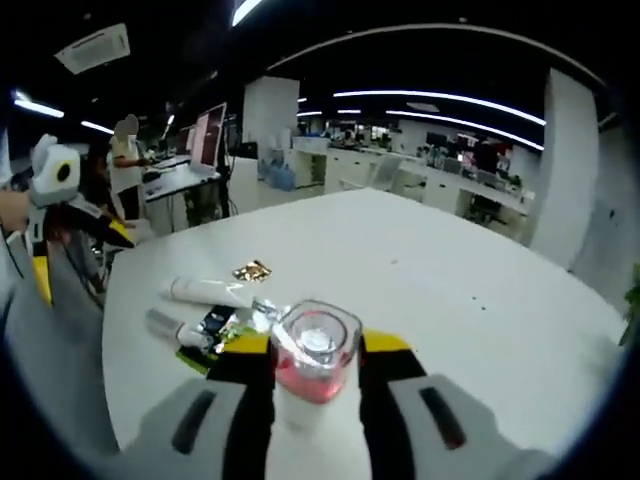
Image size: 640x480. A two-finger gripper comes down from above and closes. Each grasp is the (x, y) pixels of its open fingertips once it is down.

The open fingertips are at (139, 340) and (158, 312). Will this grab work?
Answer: No

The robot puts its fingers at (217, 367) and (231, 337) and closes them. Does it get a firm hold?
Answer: No

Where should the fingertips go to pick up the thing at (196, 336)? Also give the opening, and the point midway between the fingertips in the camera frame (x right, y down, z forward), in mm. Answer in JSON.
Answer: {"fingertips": [[169, 351], [185, 320]], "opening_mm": 64, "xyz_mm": [-202, 139, 229]}

